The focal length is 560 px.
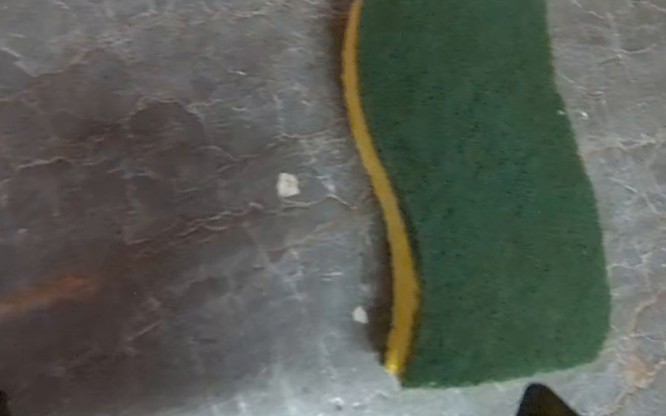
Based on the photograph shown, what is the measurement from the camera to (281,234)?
6.89 inches

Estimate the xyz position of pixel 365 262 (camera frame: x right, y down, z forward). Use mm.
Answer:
(9, 15, 185)

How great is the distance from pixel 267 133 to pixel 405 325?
0.066 metres

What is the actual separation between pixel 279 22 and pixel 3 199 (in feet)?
0.314

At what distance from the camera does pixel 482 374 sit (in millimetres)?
169

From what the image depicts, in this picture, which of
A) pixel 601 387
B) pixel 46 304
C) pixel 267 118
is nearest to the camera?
pixel 46 304

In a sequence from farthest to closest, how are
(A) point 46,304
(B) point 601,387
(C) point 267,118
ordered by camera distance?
(B) point 601,387, (C) point 267,118, (A) point 46,304

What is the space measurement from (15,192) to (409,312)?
115 mm

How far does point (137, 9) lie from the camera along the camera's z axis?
0.520ft

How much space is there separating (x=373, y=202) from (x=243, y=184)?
0.043 metres

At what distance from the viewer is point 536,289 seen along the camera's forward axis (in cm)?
17.8

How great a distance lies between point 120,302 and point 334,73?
93mm

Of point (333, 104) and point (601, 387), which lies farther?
point (601, 387)

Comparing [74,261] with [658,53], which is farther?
[658,53]

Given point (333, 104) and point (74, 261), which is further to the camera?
point (333, 104)

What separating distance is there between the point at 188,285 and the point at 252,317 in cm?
2.1

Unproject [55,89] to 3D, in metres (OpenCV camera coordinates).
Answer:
(-0.080, -0.032, 0.150)

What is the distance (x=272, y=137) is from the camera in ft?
0.572

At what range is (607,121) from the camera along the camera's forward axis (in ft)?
0.732

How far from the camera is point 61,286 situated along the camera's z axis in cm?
15.1

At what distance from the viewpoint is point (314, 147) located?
0.180 meters

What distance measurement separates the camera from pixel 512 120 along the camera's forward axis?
17.7 cm

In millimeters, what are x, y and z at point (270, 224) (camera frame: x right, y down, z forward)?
(-20, 4, 174)
